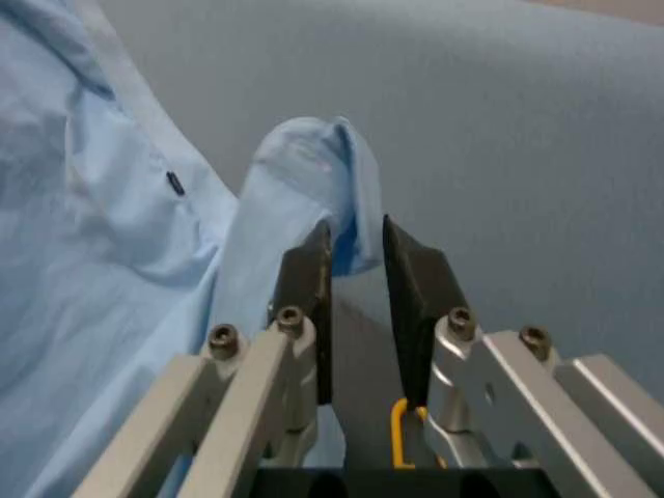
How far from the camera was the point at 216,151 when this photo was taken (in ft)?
2.271

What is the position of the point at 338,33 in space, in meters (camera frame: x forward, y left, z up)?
(0.494, -0.014, 0.241)

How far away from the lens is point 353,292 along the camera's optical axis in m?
0.594

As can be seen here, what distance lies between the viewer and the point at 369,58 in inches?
18.74

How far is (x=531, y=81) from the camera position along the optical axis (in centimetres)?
38.2

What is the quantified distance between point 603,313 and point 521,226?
0.380ft

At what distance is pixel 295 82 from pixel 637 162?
448mm

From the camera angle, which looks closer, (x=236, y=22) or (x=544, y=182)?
(x=544, y=182)

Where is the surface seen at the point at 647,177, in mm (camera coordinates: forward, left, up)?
(341, -327, 57)

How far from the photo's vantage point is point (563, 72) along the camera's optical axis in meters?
0.365

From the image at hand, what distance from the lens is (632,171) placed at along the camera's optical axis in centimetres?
34.7

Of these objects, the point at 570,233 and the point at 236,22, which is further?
the point at 236,22

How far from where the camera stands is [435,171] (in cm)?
46.3

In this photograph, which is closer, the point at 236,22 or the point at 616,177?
the point at 616,177

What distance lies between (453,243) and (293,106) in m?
0.305

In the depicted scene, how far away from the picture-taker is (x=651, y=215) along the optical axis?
0.346 meters

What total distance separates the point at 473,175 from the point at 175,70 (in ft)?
1.999
